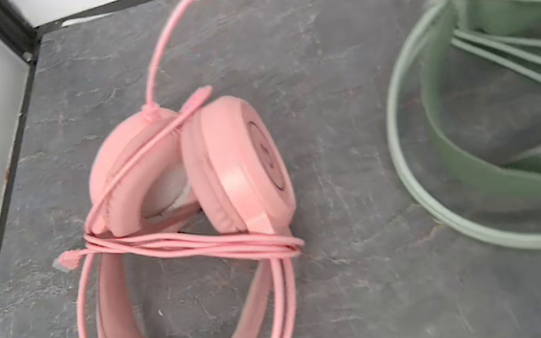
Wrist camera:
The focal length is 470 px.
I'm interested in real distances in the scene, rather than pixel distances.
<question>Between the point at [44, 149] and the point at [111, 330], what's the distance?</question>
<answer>24.3 cm</answer>
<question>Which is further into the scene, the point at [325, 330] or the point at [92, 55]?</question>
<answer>the point at [92, 55]</answer>
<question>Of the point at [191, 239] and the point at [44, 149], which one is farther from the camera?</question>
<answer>the point at [44, 149]</answer>
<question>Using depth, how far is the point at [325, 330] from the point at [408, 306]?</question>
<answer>5.8 cm</answer>
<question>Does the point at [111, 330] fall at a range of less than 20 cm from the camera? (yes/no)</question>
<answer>no</answer>
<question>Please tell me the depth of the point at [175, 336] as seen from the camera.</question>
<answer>35.9 cm</answer>
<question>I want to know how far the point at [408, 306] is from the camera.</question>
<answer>32.4 cm</answer>
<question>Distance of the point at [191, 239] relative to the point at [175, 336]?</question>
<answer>10.0 cm</answer>
